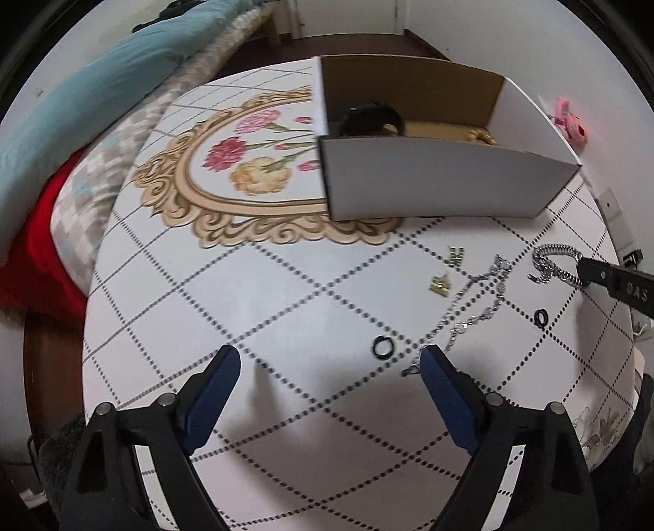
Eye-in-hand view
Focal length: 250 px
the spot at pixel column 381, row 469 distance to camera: 4 inches
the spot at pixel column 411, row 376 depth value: 5 inches
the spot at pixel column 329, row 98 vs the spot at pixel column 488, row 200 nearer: The spot at pixel column 488, row 200
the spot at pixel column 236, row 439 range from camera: 5 inches
